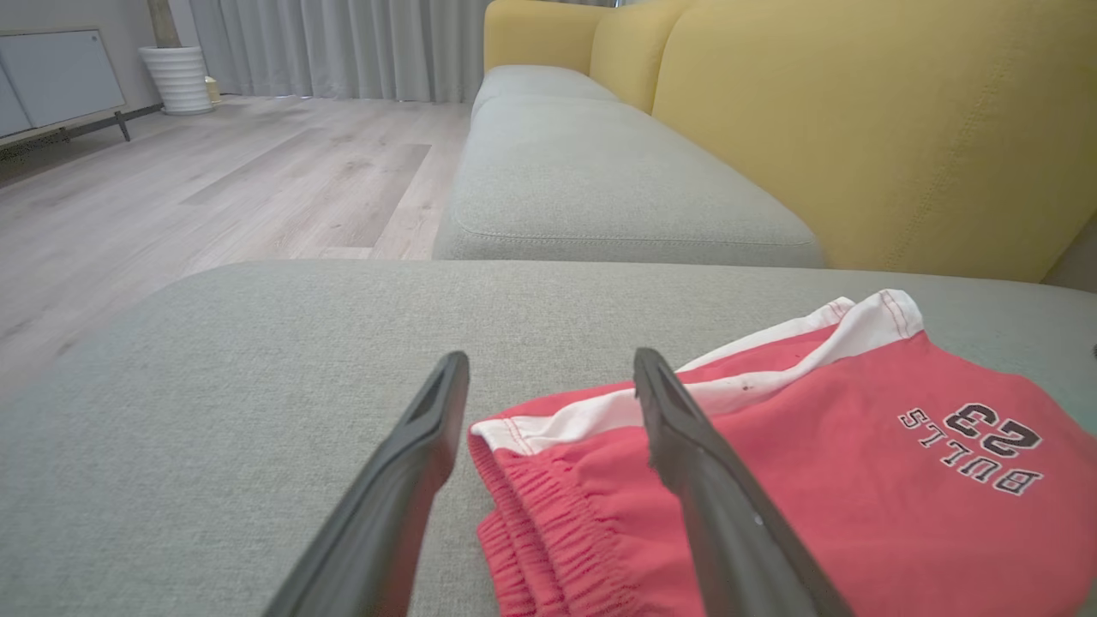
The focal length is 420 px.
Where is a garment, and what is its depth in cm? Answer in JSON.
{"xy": [920, 459], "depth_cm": 19.1}
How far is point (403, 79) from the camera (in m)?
3.198
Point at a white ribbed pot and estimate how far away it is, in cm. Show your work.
Position in the image: (176, 67)
Endpoints: (155, 83), (205, 73)
Size in the image = √((205 − 155)² + (83 − 73)²) = 51 px
Real size ≈ 28.3 cm
Depth = focal length × real size ÷ size in the image = 420 × 28.3 ÷ 51 = 233.1 cm
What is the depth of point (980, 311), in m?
0.356
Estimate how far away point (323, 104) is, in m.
2.996
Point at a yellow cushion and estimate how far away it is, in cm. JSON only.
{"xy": [901, 112], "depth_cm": 52.5}
